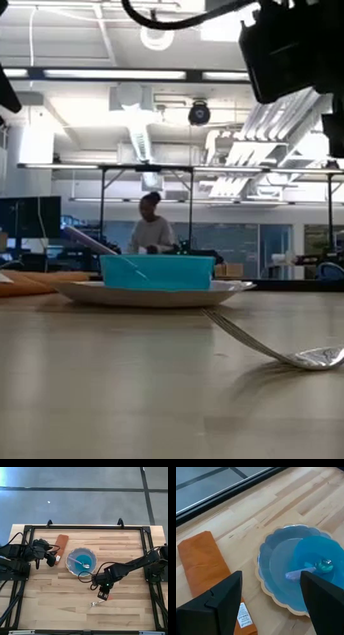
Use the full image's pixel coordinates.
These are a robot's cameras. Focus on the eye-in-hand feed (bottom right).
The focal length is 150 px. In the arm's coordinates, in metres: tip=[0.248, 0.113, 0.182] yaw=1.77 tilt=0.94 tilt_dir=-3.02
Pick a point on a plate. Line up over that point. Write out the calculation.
Plate: at (266, 588)
Where the gripper would land: (255, 623)
Gap right in the image ≈ 0.020 m
Gap up in the image ≈ 0.059 m
Image right, in the arm's axes = (cos(yaw), sin(yaw)) = (cos(1.77), sin(1.77)) = (-0.198, 0.980)
Image up, in the arm's axes = (-sin(yaw), cos(yaw)) = (-0.980, -0.198)
Move = gap right · image right + gap up · image up = 0.020 · (-0.198, 0.980) + 0.059 · (-0.980, -0.198) = (-0.062, 0.008) m
Goal = tip + move = (0.248, 0.113) + (-0.062, 0.008) = (0.186, 0.121) m
Length of the move = √((-0.062)² + 0.008²) = 0.063 m
Lined up before moving (within 0.02 m)? 0.063 ≥ 0.02, so no
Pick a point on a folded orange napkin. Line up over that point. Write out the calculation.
Folded orange napkin: at (201, 562)
Where the gripper would land: (255, 623)
Gap right in the image ≈ -0.112 m
Gap up in the image ≈ 0.104 m
Image right, in the arm's axes = (cos(yaw), sin(yaw)) = (cos(1.77), sin(1.77)) = (-0.198, 0.980)
Image up, in the arm's axes = (-sin(yaw), cos(yaw)) = (-0.980, -0.198)
Move = gap right · image right + gap up · image up = -0.112 · (-0.198, 0.980) + 0.104 · (-0.980, -0.198) = (-0.080, -0.130) m
Goal = tip + move = (0.248, 0.113) + (-0.080, -0.130) = (0.168, -0.017) m
Length of the move = √((-0.080)² + (-0.130)²) = 0.153 m
Lined up before moving (within 0.02 m)? 0.153 ≥ 0.02, so no
